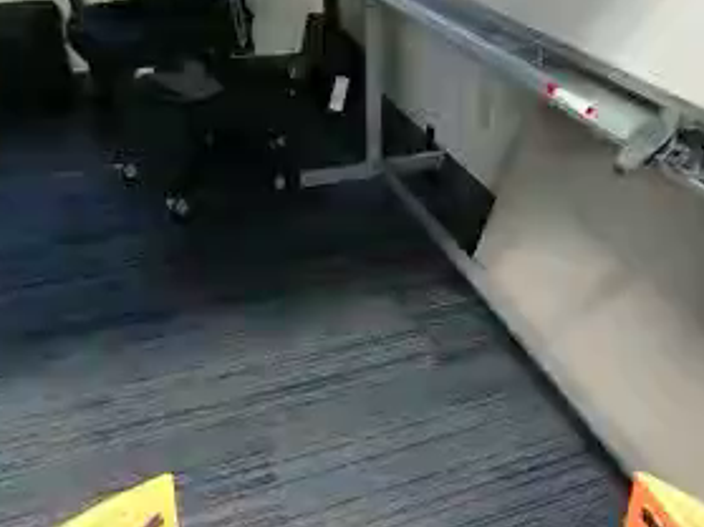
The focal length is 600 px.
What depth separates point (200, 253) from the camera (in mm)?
1885

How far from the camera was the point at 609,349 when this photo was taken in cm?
121.4

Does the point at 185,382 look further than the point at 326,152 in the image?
No

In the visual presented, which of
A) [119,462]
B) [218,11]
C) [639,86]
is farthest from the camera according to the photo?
[218,11]

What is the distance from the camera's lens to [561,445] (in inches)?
48.09

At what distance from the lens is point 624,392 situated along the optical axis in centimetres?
117.0

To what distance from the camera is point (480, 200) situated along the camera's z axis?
6.626ft

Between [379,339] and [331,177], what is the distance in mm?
804

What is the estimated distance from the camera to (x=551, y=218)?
1402 millimetres

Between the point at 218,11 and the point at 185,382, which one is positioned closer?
the point at 185,382

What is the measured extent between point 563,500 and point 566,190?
0.667m

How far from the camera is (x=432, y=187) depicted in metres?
2.213

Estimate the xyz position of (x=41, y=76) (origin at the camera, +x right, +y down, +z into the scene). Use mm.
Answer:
(-1331, -784, 2817)

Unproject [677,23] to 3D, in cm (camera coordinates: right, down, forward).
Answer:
(42.6, -31.1, 81.5)

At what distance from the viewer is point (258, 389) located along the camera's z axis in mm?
1389

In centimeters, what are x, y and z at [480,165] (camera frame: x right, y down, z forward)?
(42.2, -31.6, 202.0)

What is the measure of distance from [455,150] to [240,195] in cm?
77.0

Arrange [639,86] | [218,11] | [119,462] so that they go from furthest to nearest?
[218,11]
[119,462]
[639,86]

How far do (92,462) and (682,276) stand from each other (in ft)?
3.897

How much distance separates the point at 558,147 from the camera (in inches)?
53.49

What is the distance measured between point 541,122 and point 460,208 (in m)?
0.681

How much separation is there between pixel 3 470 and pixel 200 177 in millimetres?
1331

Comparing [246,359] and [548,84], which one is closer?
[548,84]
